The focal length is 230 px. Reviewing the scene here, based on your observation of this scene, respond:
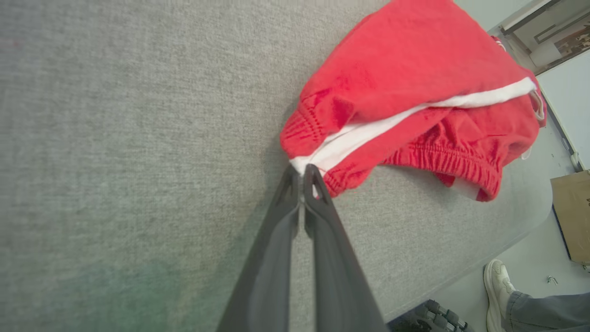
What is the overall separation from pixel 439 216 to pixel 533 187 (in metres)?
0.30

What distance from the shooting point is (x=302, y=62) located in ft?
0.46

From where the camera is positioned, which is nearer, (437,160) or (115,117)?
(115,117)

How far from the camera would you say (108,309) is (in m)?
0.07

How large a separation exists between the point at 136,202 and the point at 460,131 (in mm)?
193

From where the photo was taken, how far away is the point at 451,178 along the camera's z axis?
175mm

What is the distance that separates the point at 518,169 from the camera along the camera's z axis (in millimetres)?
306

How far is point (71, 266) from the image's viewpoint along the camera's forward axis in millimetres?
70

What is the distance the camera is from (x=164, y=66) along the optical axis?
99 millimetres

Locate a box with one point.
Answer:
[572, 216]

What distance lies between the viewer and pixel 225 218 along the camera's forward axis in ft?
0.32

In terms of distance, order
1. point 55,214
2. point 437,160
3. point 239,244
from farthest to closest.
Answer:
point 437,160 → point 239,244 → point 55,214

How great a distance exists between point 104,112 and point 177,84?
30mm

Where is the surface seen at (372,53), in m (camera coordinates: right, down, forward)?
(0.049, -0.066, 0.142)

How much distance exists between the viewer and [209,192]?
0.316 ft

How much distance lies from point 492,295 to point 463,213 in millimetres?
928

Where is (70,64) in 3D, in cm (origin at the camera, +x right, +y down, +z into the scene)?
(-8.6, -3.6, 8.1)
